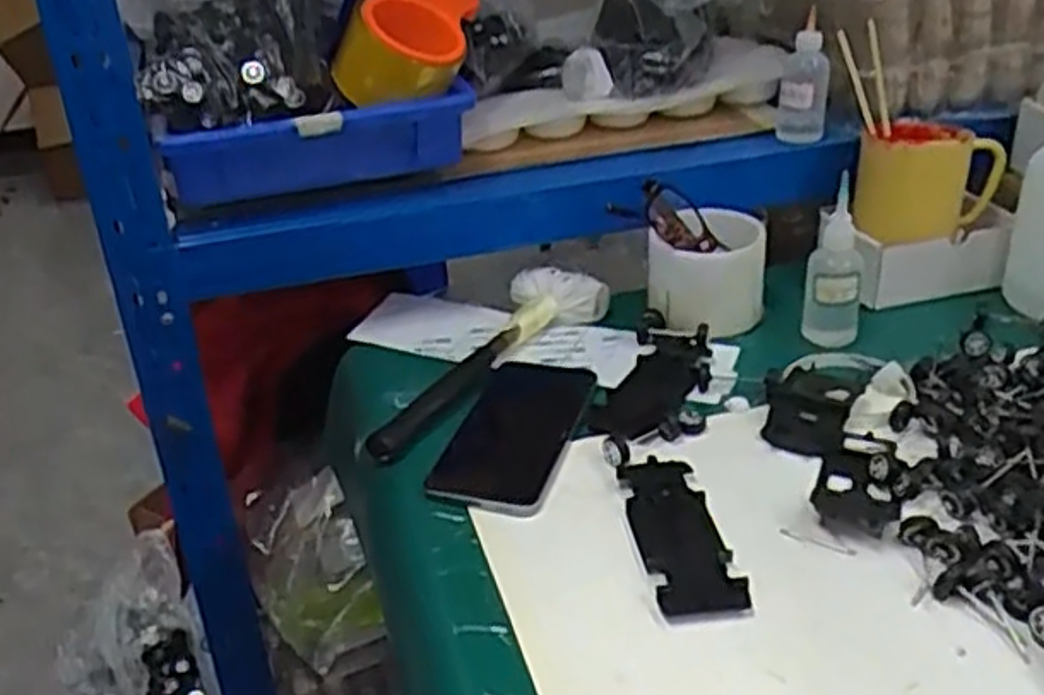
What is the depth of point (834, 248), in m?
0.713
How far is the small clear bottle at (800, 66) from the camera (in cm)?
82.2
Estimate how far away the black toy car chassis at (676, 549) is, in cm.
56.7
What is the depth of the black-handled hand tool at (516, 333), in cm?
73.1
